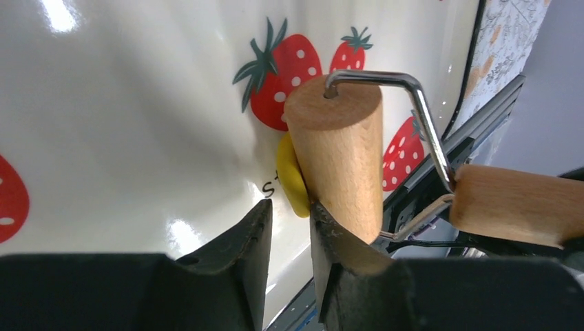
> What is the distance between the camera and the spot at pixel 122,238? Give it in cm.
12.2
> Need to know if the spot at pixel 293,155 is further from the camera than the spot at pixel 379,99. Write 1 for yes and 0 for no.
1
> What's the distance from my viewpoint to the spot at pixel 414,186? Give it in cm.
34.9
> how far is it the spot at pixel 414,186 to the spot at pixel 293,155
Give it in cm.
25.0
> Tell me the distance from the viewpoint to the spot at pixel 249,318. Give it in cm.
7.3
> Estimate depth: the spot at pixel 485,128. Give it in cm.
47.6
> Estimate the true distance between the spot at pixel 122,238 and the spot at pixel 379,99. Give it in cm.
11.8
